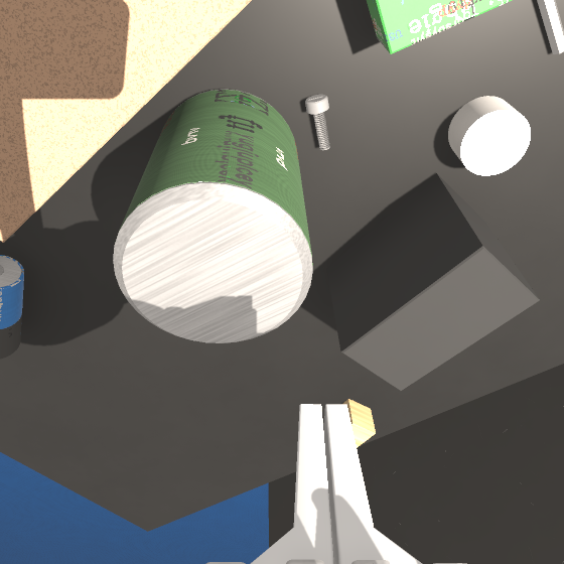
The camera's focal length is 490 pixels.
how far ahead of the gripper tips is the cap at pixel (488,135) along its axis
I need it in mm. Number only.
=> 157
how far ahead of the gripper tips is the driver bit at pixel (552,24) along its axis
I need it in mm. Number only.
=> 170
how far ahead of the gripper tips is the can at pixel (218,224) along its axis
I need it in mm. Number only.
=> 64
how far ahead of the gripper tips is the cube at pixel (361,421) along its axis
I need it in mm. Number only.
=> 177
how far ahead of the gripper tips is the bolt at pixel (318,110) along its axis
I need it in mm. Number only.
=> 163
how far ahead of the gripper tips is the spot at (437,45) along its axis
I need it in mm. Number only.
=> 175
